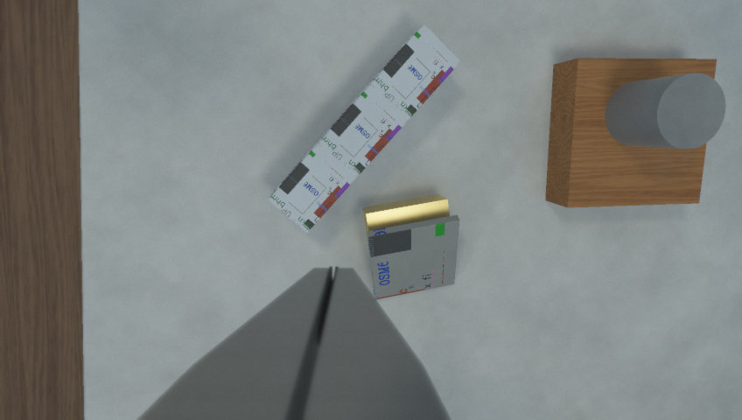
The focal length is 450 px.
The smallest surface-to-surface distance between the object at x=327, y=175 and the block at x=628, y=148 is 9 cm.
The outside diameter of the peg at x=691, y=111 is 5 cm.
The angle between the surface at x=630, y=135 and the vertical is 0°.
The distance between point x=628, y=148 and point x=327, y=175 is 23 cm.
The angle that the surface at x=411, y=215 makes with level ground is 0°.
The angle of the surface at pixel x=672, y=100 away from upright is 90°.
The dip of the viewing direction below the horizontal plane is 78°.
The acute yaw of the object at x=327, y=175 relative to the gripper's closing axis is 48°.
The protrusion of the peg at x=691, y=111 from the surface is 5 cm.
